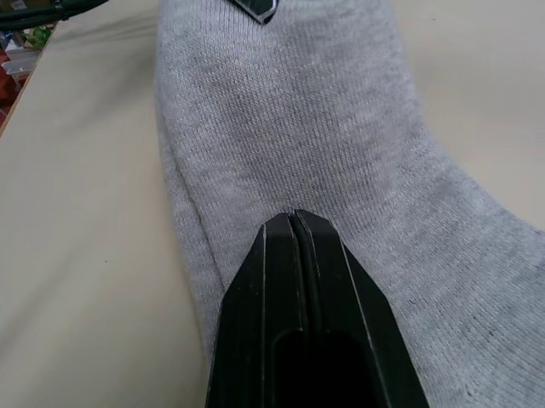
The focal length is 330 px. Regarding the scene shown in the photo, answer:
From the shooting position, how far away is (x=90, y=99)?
0.585 feet

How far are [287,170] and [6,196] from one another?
116 mm

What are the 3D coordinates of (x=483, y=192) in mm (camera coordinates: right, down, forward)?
(61, -3, 97)

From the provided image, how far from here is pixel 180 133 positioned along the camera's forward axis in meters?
0.101

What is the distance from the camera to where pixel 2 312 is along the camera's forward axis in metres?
0.099

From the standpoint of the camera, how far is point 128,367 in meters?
0.085

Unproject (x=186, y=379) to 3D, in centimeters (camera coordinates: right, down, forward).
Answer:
(-2.1, 4.4, 8.1)

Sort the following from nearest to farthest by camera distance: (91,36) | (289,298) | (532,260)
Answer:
(289,298) < (532,260) < (91,36)

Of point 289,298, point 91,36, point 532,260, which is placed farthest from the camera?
point 91,36

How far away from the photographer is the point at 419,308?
0.266 ft

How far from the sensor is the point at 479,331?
0.077 m

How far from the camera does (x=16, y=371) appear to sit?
0.087 m

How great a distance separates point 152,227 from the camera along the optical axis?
10.4 cm

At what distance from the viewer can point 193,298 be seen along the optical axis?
93 millimetres

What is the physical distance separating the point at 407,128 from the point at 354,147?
19 mm

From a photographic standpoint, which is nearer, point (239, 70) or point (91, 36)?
point (239, 70)

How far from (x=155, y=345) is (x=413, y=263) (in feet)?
0.236

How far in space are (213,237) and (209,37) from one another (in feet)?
0.191

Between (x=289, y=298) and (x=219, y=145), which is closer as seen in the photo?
(x=289, y=298)

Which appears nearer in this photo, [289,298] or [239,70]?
[289,298]

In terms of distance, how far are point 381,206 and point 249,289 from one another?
5.0 centimetres

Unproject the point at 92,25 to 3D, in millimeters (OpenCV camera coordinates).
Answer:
(-135, -131, 245)

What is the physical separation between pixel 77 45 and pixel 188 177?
0.632ft
